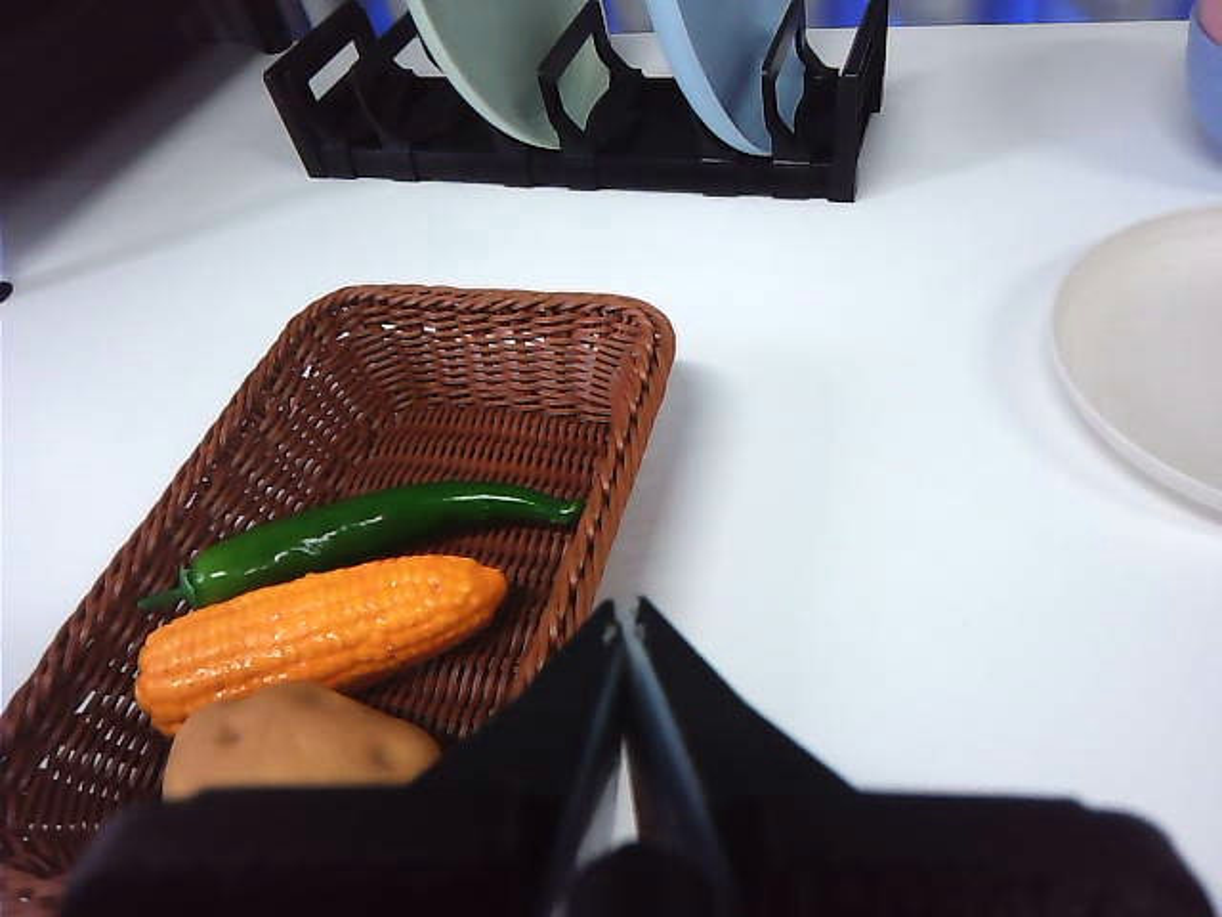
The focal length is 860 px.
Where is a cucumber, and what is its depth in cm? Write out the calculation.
Location: (365, 533)
Opposite edges: (180, 572), (547, 493)
Apparent span = √((547 - 180)² + (572 - 493)²) = 375 px
Actual span ≈ 15.1 cm
Depth = focal length × actual span / apparent span = 860 × 15.1 / 375 = 34.6 cm
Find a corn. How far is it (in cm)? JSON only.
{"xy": [316, 631], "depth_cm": 31.4}
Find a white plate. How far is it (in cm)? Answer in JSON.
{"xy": [1158, 346], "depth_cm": 41.2}
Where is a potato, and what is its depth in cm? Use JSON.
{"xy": [296, 742], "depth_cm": 26.9}
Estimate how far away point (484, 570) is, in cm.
33.6
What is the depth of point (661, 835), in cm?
9.7
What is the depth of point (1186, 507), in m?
0.361
